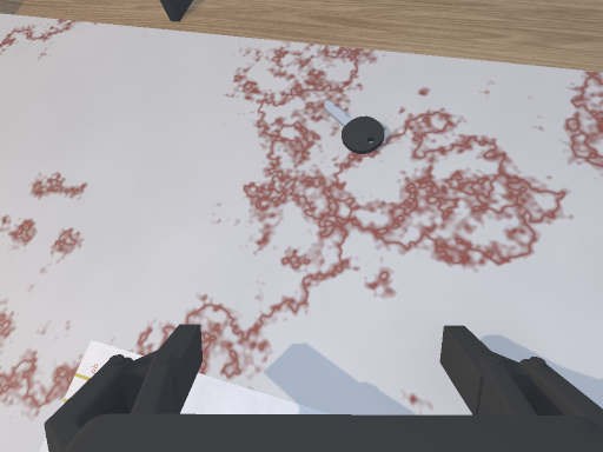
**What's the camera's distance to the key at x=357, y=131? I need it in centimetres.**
22.1 cm

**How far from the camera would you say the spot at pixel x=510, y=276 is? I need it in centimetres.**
17.5 cm

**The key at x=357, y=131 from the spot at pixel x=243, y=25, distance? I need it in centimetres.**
159.7 cm

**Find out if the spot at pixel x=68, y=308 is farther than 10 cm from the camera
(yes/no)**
yes

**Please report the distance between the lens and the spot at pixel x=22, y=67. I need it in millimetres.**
310 mm

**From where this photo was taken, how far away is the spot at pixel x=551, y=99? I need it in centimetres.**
21.1 cm

